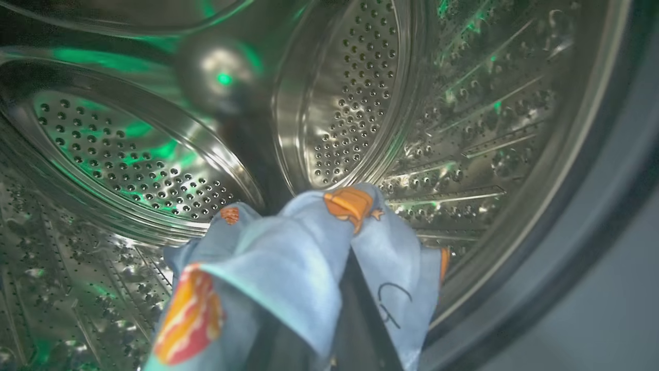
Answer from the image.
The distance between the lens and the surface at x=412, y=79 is 11.7 in.
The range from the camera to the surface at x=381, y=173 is 13.0 in.
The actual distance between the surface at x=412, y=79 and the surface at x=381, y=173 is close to 4.7 in.
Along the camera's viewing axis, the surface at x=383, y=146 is 13.0 in out.
